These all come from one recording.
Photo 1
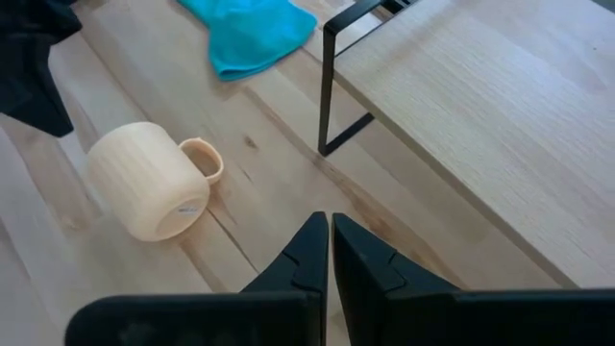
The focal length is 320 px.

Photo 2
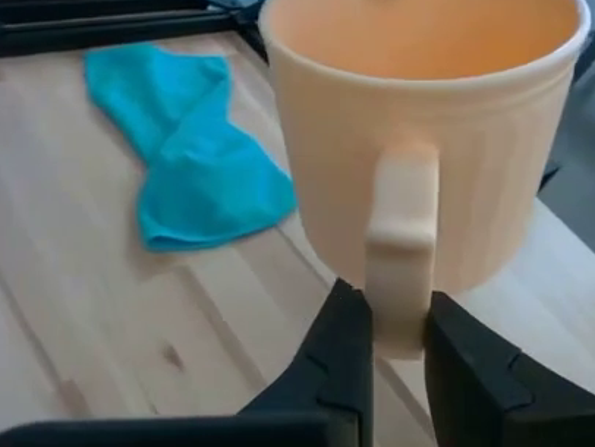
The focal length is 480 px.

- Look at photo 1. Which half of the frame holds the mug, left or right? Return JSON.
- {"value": "left"}
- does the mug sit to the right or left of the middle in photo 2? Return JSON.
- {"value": "right"}
